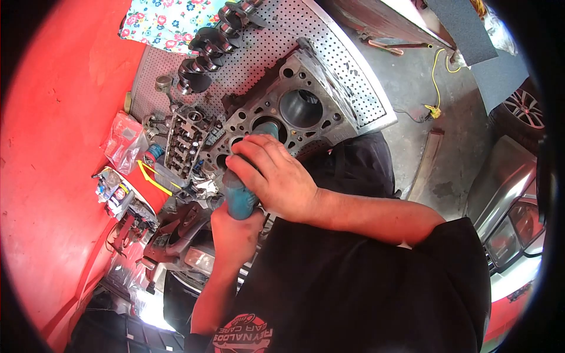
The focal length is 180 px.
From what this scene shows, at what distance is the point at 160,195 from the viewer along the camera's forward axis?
41.89 inches

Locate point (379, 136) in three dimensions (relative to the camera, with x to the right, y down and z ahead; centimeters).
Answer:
(34.7, -15.3, 52.3)

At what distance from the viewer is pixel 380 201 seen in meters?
0.243

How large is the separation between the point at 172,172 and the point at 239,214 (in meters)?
0.781

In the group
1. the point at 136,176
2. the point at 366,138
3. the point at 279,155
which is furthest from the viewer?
the point at 136,176

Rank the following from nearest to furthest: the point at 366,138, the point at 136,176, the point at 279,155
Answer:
the point at 279,155 < the point at 366,138 < the point at 136,176

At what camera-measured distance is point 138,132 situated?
28.76 inches

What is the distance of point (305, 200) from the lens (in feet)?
0.825

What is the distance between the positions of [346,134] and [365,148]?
222 mm

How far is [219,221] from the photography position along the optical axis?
0.248 m

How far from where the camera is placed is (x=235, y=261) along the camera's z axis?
236mm

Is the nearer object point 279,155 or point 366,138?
point 279,155

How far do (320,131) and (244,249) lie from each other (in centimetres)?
22.6

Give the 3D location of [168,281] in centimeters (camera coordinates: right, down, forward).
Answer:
(-130.9, 120.0, 166.7)

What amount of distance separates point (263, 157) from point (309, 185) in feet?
0.264

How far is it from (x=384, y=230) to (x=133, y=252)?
289.54 inches

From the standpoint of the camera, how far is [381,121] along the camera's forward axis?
47.5 cm

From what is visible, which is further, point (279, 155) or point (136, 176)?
point (136, 176)

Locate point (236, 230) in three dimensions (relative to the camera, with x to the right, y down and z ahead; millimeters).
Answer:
(-54, 66, 239)

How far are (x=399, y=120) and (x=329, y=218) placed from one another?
1.155m

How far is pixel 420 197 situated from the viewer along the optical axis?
52.11 inches

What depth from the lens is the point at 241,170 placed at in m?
0.208
